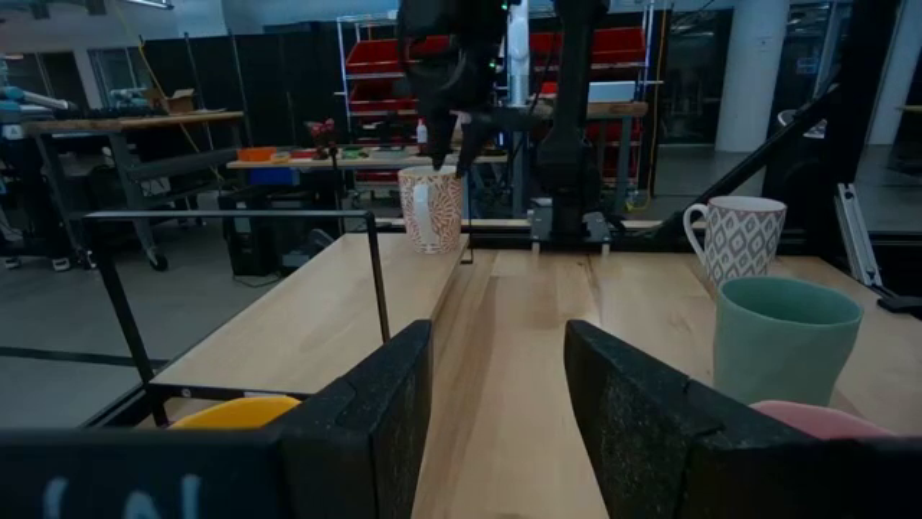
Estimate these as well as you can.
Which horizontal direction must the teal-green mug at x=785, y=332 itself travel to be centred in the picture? left
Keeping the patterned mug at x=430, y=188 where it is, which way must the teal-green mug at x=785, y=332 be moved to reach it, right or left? left
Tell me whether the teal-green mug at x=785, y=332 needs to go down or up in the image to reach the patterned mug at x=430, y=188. up
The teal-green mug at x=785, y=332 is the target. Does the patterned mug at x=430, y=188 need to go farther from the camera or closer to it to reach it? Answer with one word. closer
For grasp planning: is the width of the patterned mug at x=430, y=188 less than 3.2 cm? No
